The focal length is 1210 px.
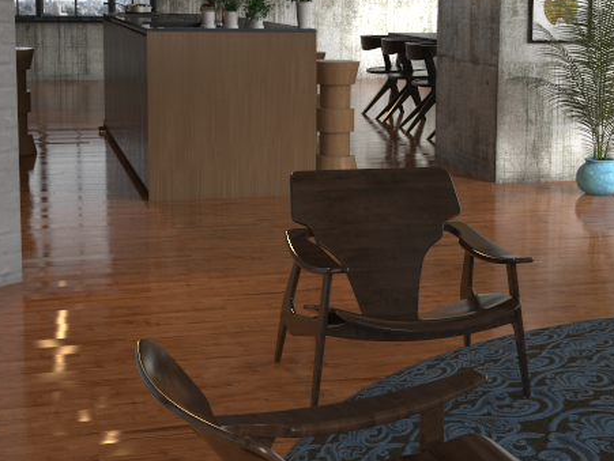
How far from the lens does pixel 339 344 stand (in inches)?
213

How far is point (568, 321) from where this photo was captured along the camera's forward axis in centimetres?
575

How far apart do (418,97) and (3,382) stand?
9971 mm

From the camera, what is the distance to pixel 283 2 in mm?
20335

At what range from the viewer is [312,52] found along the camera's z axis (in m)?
9.00

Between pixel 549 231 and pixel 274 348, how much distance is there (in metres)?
3.07

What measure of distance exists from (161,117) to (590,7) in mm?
3326

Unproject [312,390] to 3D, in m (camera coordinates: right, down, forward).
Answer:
(0.02, 0.59, 4.51)

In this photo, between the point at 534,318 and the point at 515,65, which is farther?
the point at 515,65

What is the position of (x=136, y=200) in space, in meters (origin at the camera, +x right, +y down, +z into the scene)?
(-1.23, -0.22, 8.98)

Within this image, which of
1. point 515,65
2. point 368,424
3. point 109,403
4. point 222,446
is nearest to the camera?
point 222,446

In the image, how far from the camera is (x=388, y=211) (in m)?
5.19

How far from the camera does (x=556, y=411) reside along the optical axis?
453cm

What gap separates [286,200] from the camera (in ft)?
29.5

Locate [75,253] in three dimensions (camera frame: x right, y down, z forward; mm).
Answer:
(-1345, 129, 7250)

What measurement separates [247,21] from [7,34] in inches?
182

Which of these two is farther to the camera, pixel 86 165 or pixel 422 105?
pixel 422 105

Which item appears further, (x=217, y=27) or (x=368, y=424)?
(x=217, y=27)

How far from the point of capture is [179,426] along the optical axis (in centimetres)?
445

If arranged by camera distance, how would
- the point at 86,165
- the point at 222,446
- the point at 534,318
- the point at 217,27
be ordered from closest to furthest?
the point at 222,446
the point at 534,318
the point at 217,27
the point at 86,165

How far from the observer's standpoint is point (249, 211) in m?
8.56

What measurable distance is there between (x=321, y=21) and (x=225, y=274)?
565 inches

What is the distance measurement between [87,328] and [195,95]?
3478 millimetres
